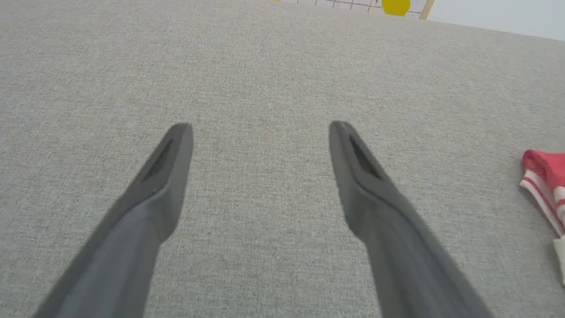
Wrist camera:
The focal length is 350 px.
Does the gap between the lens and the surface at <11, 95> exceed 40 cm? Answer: no
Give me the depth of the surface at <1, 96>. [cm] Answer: 22.9
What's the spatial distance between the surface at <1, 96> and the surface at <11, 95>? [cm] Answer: 0.7
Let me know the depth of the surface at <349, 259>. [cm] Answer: 19.6
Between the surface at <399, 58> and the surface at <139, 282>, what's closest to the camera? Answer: surface at <139, 282>
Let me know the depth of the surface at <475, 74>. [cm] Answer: 34.1
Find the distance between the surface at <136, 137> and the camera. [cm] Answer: 22.0
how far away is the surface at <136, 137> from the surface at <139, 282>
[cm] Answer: 16.8
